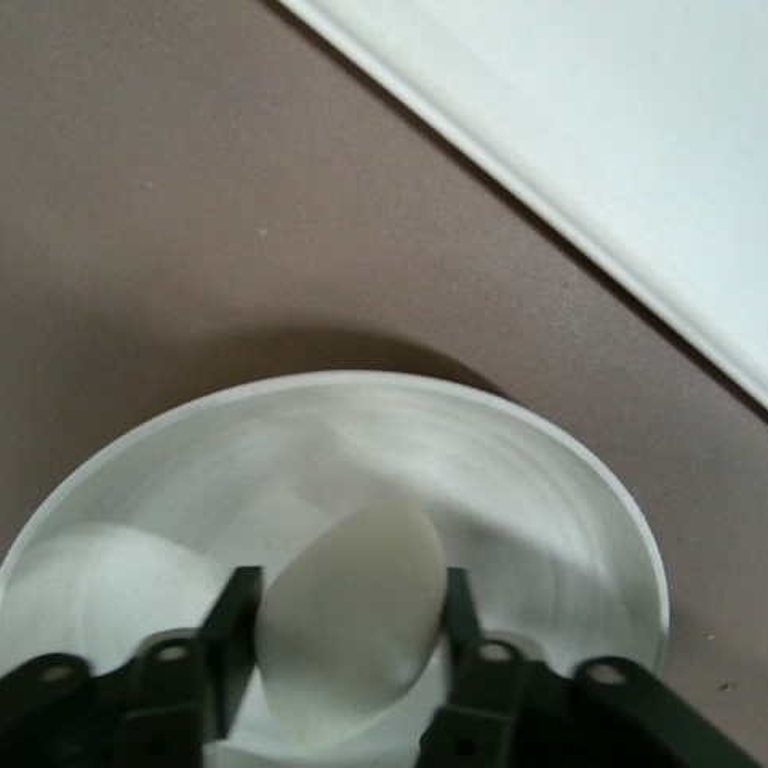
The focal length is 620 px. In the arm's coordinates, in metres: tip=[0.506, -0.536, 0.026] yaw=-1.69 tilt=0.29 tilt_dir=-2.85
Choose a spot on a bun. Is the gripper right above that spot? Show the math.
Bun: pixel (351, 632)
Spot straight below the gripper: (348, 625)
Gap right in the picture ≈ 0.000 m
Gap up in the picture ≈ 0.019 m
Picture right, in the arm's axes = (cos(yaw), sin(yaw)) = (cos(-1.69), sin(-1.69)) = (-0.119, -0.993)
Picture up, in the arm's axes = (-sin(yaw), cos(yaw)) = (0.993, -0.119)
Move = gap right × picture right + gap up × picture up = 0.000 × (-0.119, -0.993) + 0.019 × (0.993, -0.119) = (0.019, -0.002) m
Goal = tip + move = (0.506, -0.536) + (0.019, -0.002) = (0.525, -0.538) m
Distance to move = √(0.019² + (-0.002)²) = 0.019 m
Lined up (within 0.02 m)? 0.019 < 0.02, so yes
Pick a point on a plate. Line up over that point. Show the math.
Plate: pixel (543, 480)
Spot straight below the gripper: (348, 625)
Gap right in the picture ≈ 0.057 m
Gap up in the picture ≈ 0.032 m
Picture right, in the arm's axes = (cos(yaw), sin(yaw)) = (cos(-1.69), sin(-1.69)) = (-0.119, -0.993)
Picture up, in the arm's axes = (-sin(yaw), cos(yaw)) = (0.993, -0.119)
Move = gap right × picture right + gap up × picture up = 0.057 × (-0.119, -0.993) + 0.032 × (0.993, -0.119) = (0.025, -0.060) m
Goal = tip + move = (0.506, -0.536) + (0.025, -0.060) = (0.531, -0.596) m
Distance to move = √(0.025² + (-0.060)²) = 0.065 m
Lined up already (within 0.02 m)? 0.065 ≥ 0.02, so no
